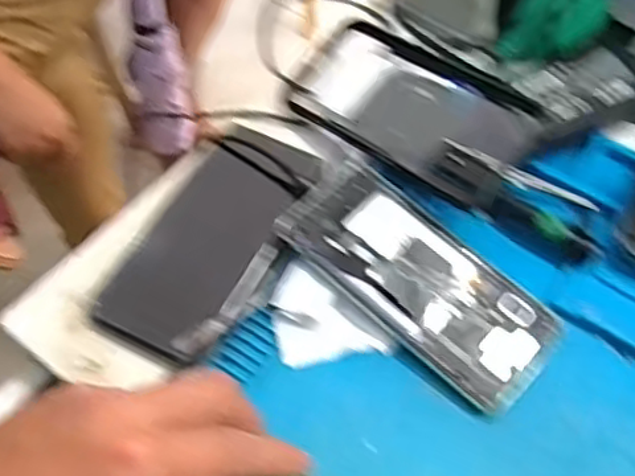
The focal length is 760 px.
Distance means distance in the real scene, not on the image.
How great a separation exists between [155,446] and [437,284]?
207 mm

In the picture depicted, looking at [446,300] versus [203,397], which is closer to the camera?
[203,397]

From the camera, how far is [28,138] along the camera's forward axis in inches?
32.77

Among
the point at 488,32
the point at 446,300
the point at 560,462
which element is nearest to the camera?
the point at 560,462

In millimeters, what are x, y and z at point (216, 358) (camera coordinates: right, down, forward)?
(-54, 65, 410)

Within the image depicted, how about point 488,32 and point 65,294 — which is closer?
point 65,294

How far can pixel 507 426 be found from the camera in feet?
1.289

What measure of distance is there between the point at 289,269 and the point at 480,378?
4.87 inches

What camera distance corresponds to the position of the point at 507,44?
526mm

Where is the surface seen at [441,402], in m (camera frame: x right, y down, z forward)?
(0.065, 0.087, 0.400)

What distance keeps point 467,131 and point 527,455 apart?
19.5 centimetres

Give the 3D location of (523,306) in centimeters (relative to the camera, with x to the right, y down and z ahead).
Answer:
(11.6, 3.8, 42.7)

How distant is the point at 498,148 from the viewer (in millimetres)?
453

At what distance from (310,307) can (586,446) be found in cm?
16.3

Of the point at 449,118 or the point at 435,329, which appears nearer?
the point at 435,329

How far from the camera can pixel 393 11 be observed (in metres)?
0.587

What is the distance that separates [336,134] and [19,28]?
0.480 m

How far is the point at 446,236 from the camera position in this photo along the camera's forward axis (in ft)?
1.475

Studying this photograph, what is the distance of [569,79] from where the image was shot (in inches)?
19.13

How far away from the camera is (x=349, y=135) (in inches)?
19.72

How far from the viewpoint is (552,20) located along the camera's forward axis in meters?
0.501

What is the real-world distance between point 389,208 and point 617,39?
0.258m

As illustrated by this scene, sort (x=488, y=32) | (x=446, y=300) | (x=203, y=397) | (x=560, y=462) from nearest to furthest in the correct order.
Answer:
(x=203, y=397) → (x=560, y=462) → (x=446, y=300) → (x=488, y=32)
